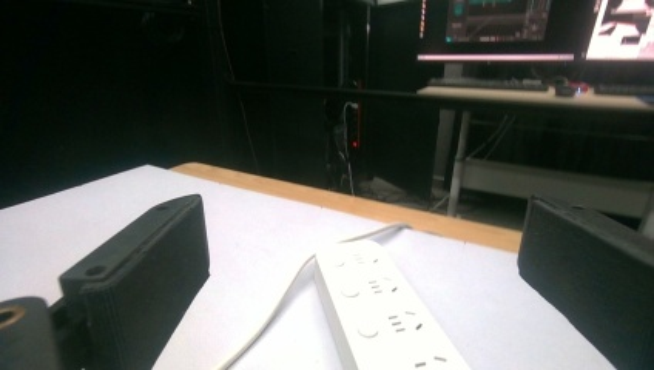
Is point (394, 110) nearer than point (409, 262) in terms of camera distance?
No

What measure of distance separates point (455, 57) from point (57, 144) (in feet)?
5.174

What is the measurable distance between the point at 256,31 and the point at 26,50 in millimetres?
792

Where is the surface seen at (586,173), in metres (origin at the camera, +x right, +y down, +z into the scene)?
(1.367, -0.059, 1.746)

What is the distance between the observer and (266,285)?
0.331m

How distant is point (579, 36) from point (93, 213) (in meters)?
1.654

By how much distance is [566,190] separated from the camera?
1672 millimetres

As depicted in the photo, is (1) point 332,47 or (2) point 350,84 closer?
(1) point 332,47

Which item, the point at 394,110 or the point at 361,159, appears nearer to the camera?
the point at 394,110

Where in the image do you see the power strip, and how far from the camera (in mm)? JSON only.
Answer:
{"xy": [386, 316], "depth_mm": 253}

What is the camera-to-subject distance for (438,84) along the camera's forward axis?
55.81 inches

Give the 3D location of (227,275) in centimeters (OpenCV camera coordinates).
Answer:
(-10.2, 9.4, 34.6)

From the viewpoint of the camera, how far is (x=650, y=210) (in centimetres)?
138.9

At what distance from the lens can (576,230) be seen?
75 millimetres

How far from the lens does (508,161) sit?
1.939 m

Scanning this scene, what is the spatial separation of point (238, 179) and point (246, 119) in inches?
41.50

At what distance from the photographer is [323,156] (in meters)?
1.818

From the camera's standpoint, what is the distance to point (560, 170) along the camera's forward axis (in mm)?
1809
